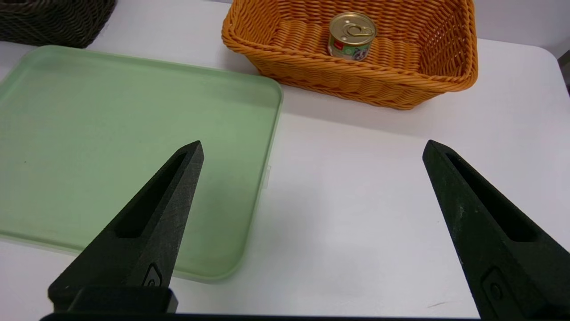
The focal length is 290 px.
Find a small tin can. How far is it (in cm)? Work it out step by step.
Position in the image: (351, 27)
Endpoints: (329, 31), (372, 40)
Apparent size = √((372 - 329)² + (40 - 31)²) = 44 px
Actual size ≈ 5.9 cm
Distance = focal length · actual size / apparent size = 290 · 5.9 / 44 = 38.9 cm
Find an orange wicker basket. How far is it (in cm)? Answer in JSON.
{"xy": [422, 49], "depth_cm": 43.0}
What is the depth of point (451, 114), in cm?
39.6
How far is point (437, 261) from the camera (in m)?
0.303
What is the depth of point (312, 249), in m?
0.306
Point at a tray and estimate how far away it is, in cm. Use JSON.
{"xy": [101, 110], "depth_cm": 38.4}
